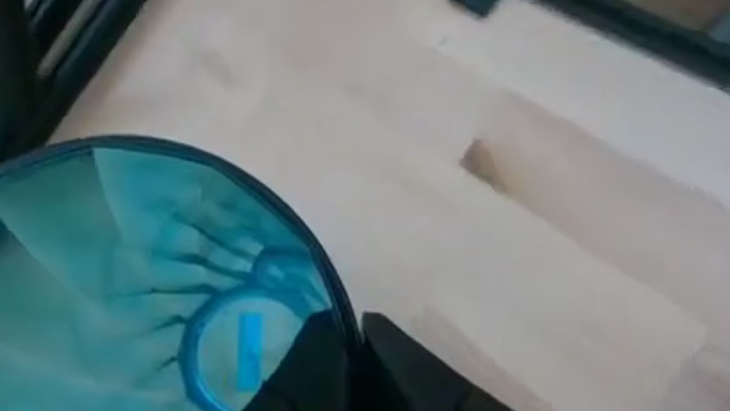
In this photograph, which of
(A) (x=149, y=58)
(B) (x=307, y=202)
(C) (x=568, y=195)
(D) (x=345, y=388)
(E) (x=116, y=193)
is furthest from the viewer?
(A) (x=149, y=58)

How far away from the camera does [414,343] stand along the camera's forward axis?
0.091 m

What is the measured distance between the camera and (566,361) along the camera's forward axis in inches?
10.46

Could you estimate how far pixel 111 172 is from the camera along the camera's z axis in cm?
11.6

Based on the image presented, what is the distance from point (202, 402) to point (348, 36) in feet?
0.856

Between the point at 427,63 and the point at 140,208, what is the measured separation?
9.10 inches

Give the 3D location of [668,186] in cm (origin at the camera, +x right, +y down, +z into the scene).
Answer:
(13.4, -0.8, 27.5)

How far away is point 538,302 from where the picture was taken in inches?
10.85

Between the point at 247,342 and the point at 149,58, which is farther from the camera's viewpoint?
the point at 149,58

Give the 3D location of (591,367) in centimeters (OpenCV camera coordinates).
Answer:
(9.9, 7.2, 26.3)

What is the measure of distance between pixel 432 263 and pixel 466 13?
137mm

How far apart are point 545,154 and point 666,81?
0.062 metres

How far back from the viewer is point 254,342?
0.126 meters

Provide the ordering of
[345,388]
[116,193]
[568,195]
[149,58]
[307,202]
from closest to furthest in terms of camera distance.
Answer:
[345,388] < [116,193] < [568,195] < [307,202] < [149,58]

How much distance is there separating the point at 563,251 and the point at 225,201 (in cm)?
20.2

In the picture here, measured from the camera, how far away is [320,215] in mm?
318

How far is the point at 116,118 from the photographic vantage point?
0.377m

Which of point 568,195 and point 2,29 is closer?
point 568,195

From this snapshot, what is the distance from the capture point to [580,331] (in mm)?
268

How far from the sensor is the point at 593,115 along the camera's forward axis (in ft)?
0.959

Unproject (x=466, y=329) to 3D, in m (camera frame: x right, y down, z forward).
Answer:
(0.048, 0.060, 0.281)

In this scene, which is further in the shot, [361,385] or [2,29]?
[2,29]

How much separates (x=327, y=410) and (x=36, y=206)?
8.7 centimetres
